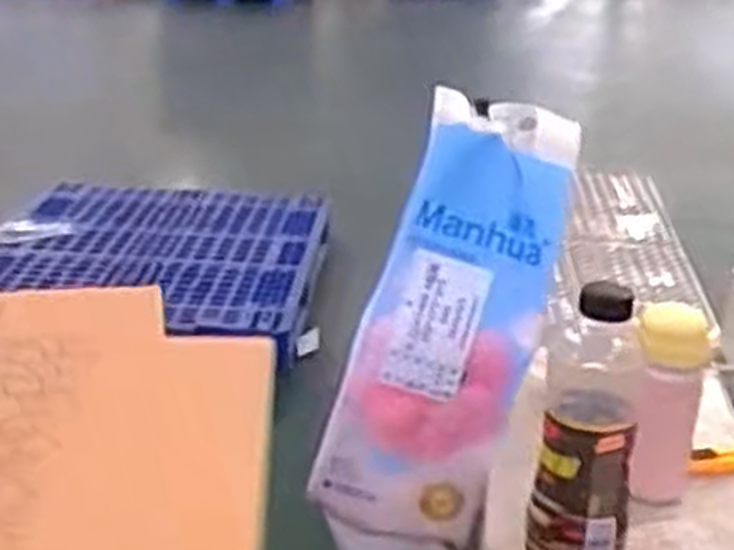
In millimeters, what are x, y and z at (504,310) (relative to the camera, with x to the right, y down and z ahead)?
(125, 33, 1052)

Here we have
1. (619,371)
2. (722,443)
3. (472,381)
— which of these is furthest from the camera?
(722,443)

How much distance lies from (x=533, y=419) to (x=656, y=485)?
0.12 m

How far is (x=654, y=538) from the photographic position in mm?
972

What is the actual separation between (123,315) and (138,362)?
0.08 metres

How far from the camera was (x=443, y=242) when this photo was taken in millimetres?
1068

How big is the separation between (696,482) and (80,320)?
58.0cm

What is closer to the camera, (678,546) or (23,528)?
(23,528)

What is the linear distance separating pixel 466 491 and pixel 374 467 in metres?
0.09

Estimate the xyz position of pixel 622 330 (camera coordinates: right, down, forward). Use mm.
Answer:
(187, 40, 843)

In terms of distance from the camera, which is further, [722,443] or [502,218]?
[722,443]

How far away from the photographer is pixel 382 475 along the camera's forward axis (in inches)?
42.40

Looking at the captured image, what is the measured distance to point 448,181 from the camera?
1.07m

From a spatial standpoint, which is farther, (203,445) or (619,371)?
(619,371)

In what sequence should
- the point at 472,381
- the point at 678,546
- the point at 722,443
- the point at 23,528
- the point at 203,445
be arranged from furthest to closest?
the point at 722,443 → the point at 472,381 → the point at 678,546 → the point at 203,445 → the point at 23,528

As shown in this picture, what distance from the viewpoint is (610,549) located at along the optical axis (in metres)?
0.89

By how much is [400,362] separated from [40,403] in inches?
13.56

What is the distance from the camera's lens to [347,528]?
1094mm

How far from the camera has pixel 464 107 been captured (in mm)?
1103

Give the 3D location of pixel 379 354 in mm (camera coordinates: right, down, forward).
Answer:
(12, 72, 1062)

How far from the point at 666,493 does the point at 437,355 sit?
9.38 inches

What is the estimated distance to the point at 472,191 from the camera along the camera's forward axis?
3.483 ft

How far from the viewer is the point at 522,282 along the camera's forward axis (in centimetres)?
105.2
